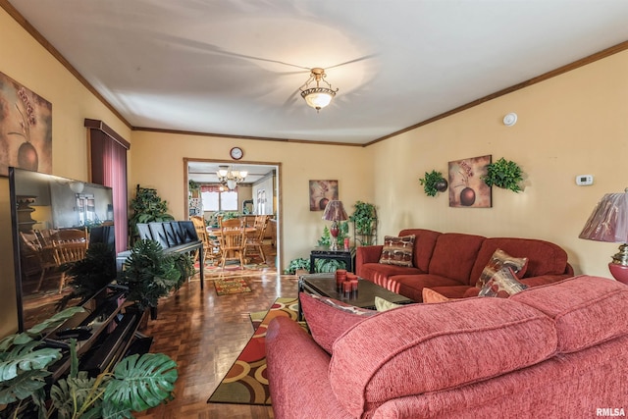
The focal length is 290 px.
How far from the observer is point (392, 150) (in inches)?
196

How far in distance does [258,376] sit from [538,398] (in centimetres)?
182

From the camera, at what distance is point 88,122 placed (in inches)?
110

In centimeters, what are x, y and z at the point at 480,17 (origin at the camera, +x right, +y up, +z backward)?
(106, 122, -188)

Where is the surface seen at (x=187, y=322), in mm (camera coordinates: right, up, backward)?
(-1307, -1170, -3057)

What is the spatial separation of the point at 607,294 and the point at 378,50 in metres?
2.06

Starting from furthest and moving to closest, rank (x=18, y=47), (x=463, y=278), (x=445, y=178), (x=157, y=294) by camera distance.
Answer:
(x=445, y=178), (x=463, y=278), (x=157, y=294), (x=18, y=47)

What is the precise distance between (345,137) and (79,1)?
13.3ft

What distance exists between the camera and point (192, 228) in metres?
4.41

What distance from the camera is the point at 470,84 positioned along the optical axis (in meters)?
2.98

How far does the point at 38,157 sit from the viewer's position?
1.95 m

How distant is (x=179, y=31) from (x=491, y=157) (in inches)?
126

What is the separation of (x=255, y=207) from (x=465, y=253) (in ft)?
29.1

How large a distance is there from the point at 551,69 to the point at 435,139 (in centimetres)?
153

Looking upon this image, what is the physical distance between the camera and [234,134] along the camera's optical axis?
4926 mm

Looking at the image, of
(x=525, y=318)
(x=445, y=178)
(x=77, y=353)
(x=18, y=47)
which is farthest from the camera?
(x=445, y=178)

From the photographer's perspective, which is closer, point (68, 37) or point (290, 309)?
point (68, 37)

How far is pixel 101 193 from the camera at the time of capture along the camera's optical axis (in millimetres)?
2174

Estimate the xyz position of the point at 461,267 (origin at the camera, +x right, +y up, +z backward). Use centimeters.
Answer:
(154, -61, -308)

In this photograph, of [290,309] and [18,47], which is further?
[290,309]

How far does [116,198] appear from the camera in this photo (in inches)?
139

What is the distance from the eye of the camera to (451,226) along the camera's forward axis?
151 inches

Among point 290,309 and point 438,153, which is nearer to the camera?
point 290,309
